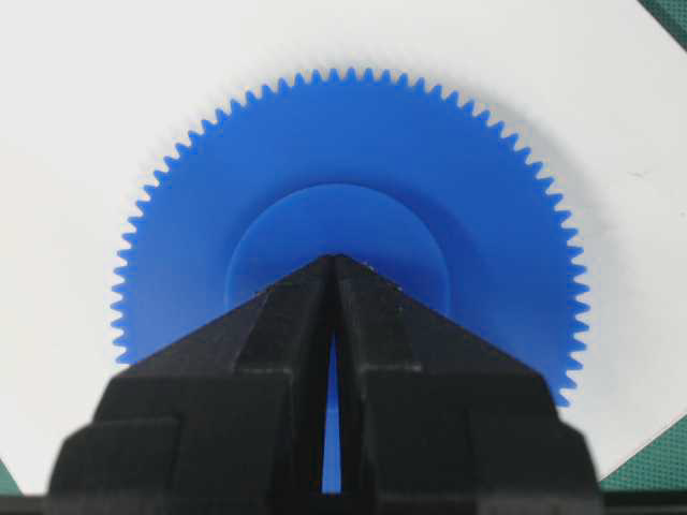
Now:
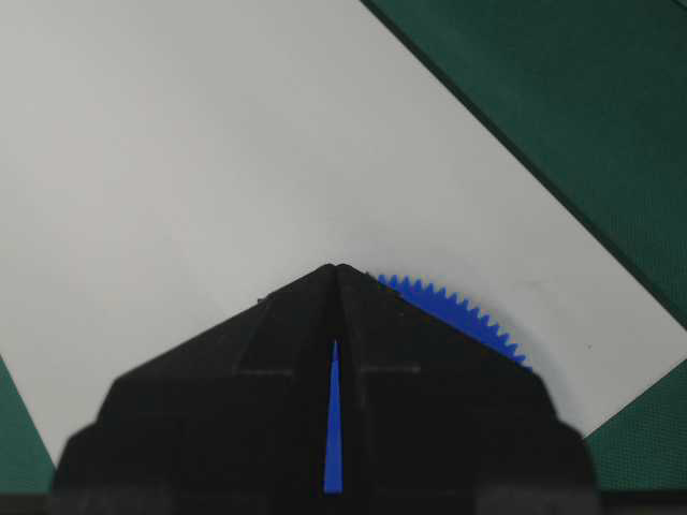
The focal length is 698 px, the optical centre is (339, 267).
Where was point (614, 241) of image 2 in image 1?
out of view
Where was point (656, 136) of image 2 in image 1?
out of view
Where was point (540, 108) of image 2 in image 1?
out of view
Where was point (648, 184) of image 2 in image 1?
out of view
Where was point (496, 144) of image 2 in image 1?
out of view
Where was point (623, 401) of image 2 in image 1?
out of view
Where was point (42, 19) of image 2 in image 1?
out of view
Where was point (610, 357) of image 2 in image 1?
out of view
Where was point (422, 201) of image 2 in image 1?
out of view
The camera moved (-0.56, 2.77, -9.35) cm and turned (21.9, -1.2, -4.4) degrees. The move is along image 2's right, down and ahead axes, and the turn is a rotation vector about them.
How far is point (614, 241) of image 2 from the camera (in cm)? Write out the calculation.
Match in image 1: out of view, so can't triangulate
Depth ≈ 29.5 cm
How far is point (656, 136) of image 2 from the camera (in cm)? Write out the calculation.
Match in image 1: out of view, so can't triangulate
Depth ≈ 31.2 cm
